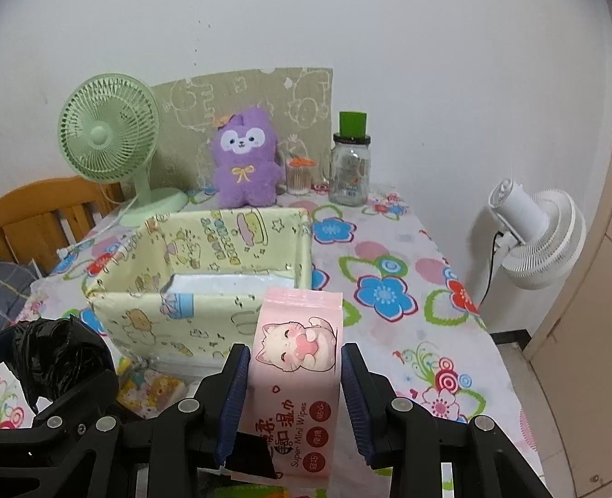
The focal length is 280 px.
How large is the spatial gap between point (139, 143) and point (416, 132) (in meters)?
0.60

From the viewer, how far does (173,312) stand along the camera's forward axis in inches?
7.42

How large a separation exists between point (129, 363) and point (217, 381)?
0.657 feet

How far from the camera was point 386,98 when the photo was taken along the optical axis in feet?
1.86

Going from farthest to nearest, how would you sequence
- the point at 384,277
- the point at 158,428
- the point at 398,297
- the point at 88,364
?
the point at 384,277 → the point at 398,297 → the point at 88,364 → the point at 158,428

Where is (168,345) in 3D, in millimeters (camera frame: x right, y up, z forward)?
(-119, -82, 212)

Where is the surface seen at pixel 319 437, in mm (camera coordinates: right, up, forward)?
(6, -71, 89)

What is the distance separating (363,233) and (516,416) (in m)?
0.36

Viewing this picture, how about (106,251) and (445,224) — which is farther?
(445,224)

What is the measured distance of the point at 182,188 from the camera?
0.67 meters

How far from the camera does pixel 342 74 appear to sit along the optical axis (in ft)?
1.77

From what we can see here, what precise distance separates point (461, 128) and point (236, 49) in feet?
1.85

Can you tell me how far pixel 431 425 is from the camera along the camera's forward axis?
0.197 feet

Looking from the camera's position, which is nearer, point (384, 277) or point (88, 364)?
point (88, 364)

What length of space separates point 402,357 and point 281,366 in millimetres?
196

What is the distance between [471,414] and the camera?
0.20 metres

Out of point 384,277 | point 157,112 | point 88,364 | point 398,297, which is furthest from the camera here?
point 157,112

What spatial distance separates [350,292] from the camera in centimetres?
34.2

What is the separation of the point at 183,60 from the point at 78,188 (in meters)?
0.45

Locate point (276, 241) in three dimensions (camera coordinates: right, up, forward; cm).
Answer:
(-3.4, 0.9, 32.9)

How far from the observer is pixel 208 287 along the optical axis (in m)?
0.34

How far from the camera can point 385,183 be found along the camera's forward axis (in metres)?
0.68

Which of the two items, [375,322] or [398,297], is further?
[398,297]
